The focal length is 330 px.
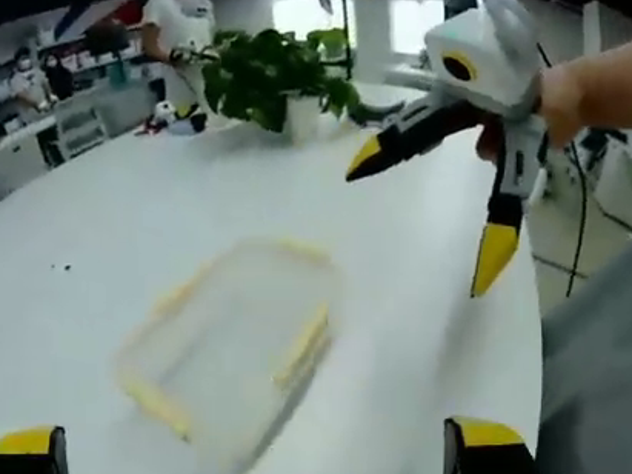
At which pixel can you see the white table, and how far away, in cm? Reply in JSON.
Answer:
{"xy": [31, 322], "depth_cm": 27.4}

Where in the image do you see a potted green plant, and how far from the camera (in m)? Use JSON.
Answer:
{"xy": [277, 76], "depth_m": 0.628}

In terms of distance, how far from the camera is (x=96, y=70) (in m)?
3.640

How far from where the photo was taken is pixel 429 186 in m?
0.583

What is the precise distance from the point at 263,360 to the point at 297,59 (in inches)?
24.80

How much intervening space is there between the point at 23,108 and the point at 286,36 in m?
4.262

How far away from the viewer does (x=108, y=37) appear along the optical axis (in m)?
2.742

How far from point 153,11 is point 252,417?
1.724 m

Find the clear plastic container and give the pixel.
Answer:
[231, 345]

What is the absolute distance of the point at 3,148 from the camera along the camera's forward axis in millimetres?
1529

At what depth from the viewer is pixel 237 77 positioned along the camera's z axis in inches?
24.68

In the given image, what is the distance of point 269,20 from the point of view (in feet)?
15.300

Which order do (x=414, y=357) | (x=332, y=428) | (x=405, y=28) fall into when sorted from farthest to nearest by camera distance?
1. (x=405, y=28)
2. (x=414, y=357)
3. (x=332, y=428)

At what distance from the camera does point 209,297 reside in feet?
1.083

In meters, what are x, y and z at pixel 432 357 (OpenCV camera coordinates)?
(0.114, 0.108, 0.278)

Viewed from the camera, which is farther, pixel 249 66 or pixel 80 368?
pixel 249 66

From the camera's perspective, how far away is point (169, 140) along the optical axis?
83.5 centimetres

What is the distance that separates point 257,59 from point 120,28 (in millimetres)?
3740

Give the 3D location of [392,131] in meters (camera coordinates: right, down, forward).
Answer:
(0.071, -0.095, 0.279)

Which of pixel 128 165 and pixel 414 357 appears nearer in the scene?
pixel 414 357
